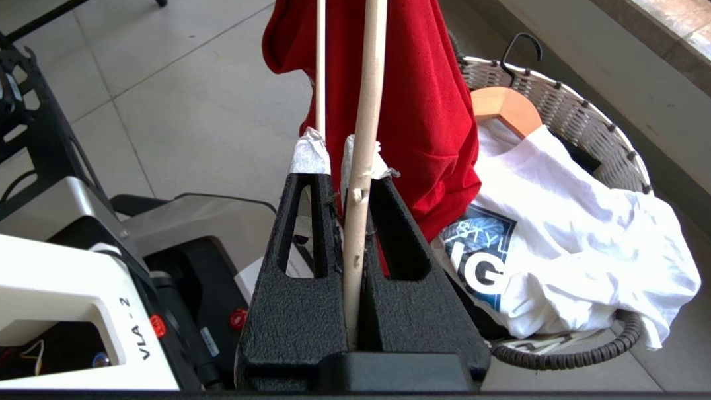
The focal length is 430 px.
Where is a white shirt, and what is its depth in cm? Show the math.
Pixel: (587, 222)
Edge pixels: (493, 317), (596, 179)
Size in pixels = √((596 - 493)² + (317 - 179)²) = 172 px
Actual size ≈ 18.8 cm
Depth = focal length · actual size / size in pixels = 430 · 18.8 / 172 = 47.0 cm
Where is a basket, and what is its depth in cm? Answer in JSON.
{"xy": [567, 105], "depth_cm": 53.2}
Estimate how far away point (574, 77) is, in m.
0.824
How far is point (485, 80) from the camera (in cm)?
58.1
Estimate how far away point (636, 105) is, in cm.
72.6
